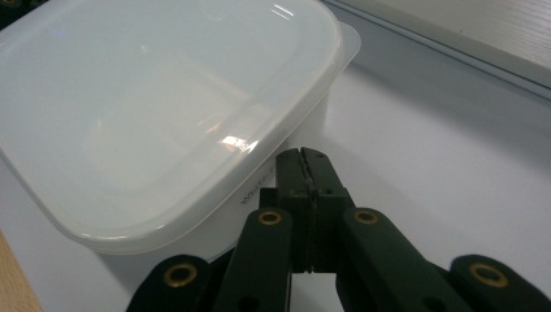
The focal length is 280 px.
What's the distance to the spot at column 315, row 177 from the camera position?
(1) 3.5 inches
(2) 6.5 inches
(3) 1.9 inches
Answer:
(1) 3.5 inches
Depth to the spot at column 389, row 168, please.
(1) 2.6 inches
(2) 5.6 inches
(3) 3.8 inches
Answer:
(2) 5.6 inches
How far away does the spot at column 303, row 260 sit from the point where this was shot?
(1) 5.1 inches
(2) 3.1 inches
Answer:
(2) 3.1 inches
